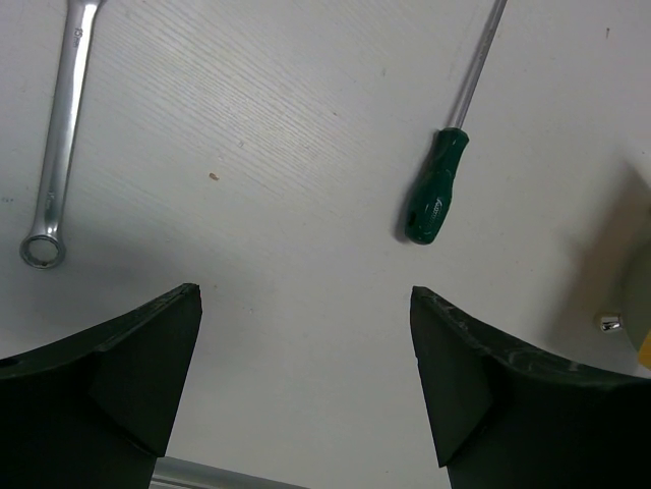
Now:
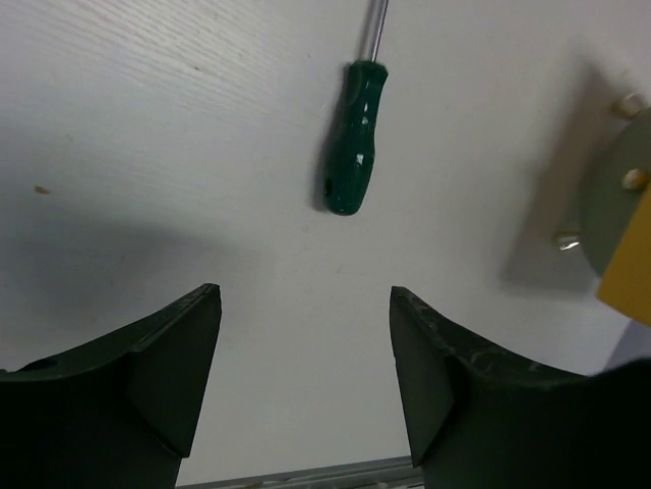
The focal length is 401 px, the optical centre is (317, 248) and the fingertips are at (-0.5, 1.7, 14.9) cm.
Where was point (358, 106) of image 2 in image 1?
[444, 159]
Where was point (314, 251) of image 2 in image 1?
[389, 273]
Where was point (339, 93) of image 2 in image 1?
[428, 151]
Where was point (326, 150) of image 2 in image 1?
[413, 192]
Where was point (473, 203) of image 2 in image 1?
[524, 264]
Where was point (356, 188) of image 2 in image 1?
[434, 222]
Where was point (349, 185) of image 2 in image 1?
[429, 218]
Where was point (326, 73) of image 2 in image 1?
[420, 135]
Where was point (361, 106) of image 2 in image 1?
[446, 160]
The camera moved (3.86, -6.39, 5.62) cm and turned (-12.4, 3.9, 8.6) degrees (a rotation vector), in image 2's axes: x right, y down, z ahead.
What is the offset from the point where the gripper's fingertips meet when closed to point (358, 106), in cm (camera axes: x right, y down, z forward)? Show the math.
Match in image 1: (444, 159)
Lens distortion: small
Without the rotation = (444, 159) rotated by (12.4, -3.9, -8.6) degrees = (401, 47)
Disparity in y = 47 - 106 = -59 px
Pixels from centre = 47 - 248 = -201 px
Depth = (focal length · move down - pixels from centre · move ahead) / disparity = (401 · (-6.39) - (-201) · 5.62) / (-59) = (-2562.39 - (-1129.62)) / (-59) = -1432.77 / (-59) = 24.3 cm
Right of the camera = (x - centre x) · depth / focal length = (358 - 317) · 24.3 / 401 = 2.5 cm
Down from the camera = (y - centre y) · depth / focal length = (106 - 248) · 24.3 / 401 = -8.6 cm
From the fingertips = (right, down, depth) - fingertips = (2.5, -8.6, 24.3) - (-0.5, 1.7, 14.9) = (3.0, -10.3, 9.4) cm
If I closed now, would that point be between the fingertips? no
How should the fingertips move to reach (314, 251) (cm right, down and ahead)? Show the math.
Match in image 1: (389, 273)
Lens distortion: small
Without the rotation = (389, 273) rotated by (12.4, -3.9, -8.6) degrees = (358, 177)
Disparity in y = 177 - 251 = -74 px
Pixels from centre = 177 - 248 = -71 px
Depth = (focal length · move down - pixels from centre · move ahead) / disparity = (401 · (-6.39) - (-71) · 5.62) / (-74) = (-2562.39 - (-399.02)) / (-74) = -2163.37 / (-74) = 29.2 cm
Right of the camera = (x - centre x) · depth / focal length = (314 - 317) · 29.2 / 401 = -0.2 cm
Down from the camera = (y - centre y) · depth / focal length = (251 - 248) · 29.2 / 401 = 0.2 cm
From the fingertips = (right, down, depth) - fingertips = (-0.2, 0.2, 29.2) - (-0.5, 1.7, 14.9) = (0.3, -1.5, 14.3) cm
If I closed now, would that point be between the fingertips? no
